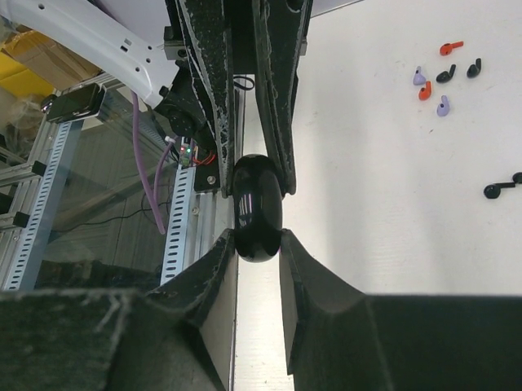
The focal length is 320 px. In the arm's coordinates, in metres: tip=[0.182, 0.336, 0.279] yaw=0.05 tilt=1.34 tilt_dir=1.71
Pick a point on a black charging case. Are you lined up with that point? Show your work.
Black charging case: at (258, 204)
Going straight down, the gripper lands at: (259, 235)
Error right in the picture: about 0.009 m
Error up in the picture: about 0.005 m
Picture right, in the arm's axes = (cos(yaw), sin(yaw)) = (cos(0.05), sin(0.05)) = (0.999, 0.050)
Picture up, in the arm's axes = (-sin(yaw), cos(yaw)) = (-0.050, 0.999)
Move = error right * picture right + error up * picture up = 0.009 * (0.999, 0.050) + 0.005 * (-0.050, 0.999) = (0.009, 0.005) m
Goal = tip + move = (0.182, 0.336) + (0.009, 0.005) = (0.191, 0.341) m
Distance to move = sqrt(0.009^2 + 0.005^2) = 0.010 m
Lined up (within 0.02 m)? 0.010 < 0.02, so yes
